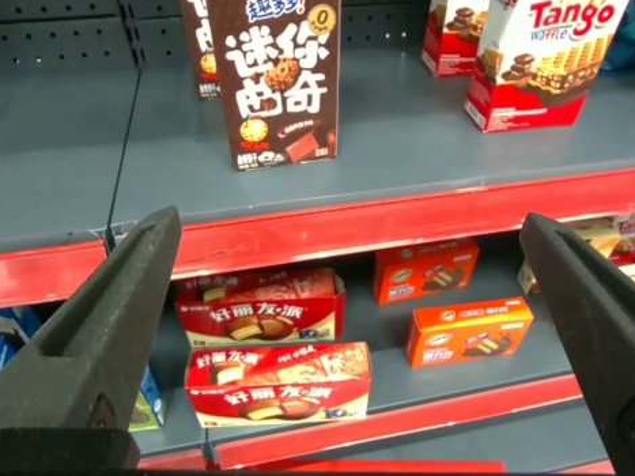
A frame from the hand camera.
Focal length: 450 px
By how much does the camera's distance to the spot at pixel <157, 378> exceed its distance to the spot at pixel <263, 178> (mm)? Just the number.

309

Depth reading at the spot at pixel <87, 23> (mm)? Just the number.

493

the spot at pixel <377, 241> further from lens than the spot at pixel <71, 370>

Yes.

